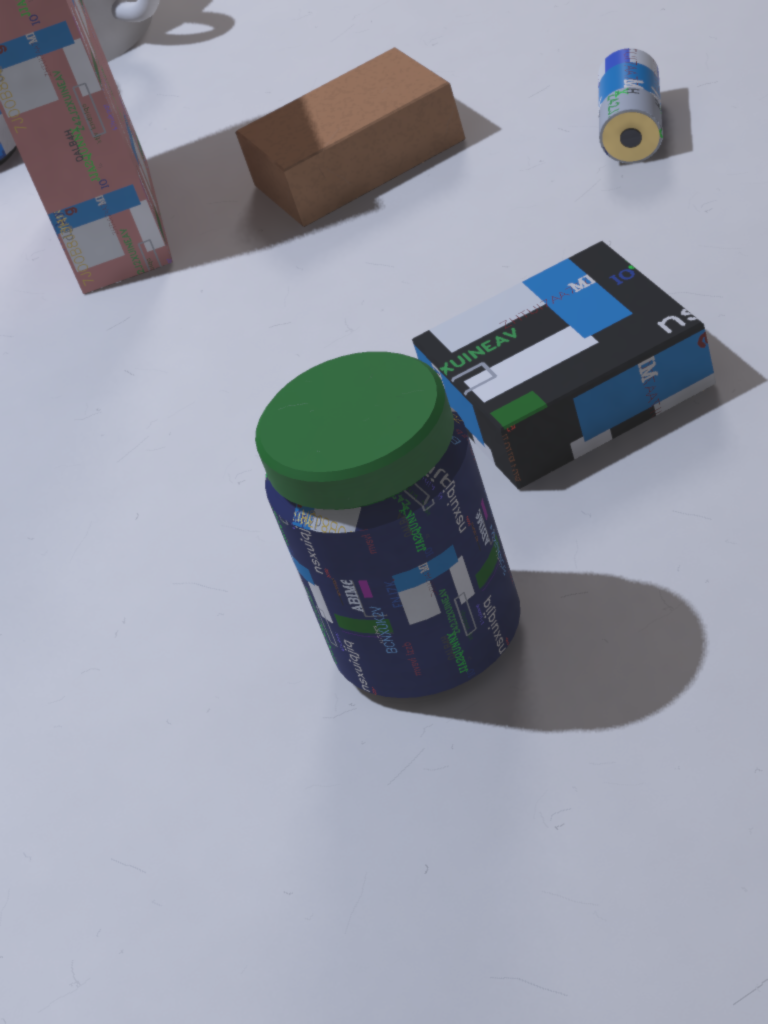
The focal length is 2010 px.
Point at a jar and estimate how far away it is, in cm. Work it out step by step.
Position in the image: (388, 523)
Edge pixels: (331, 359), (442, 691)
Size in the image = sqrt((442 - 331)^2 + (691 - 359)^2) = 350 px
Physical size ≈ 11.0 cm
Distance from the camera = focal length * physical size / size in the image = 2010 * 11.0 / 350 = 63.2 cm
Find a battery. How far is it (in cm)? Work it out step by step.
Position in the image: (629, 106)
Edge pixels: (599, 106), (660, 105)
Size in the image = sqrt((660 - 599)^2 + (106 - 105)^2) = 61 px
Physical size ≈ 2.5 cm
Distance from the camera = focal length * physical size / size in the image = 2010 * 2.5 / 61 = 82.4 cm
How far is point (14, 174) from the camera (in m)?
0.973
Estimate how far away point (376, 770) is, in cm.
62.4
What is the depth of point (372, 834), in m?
0.605
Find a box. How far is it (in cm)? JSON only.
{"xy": [567, 362], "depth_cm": 70.2}
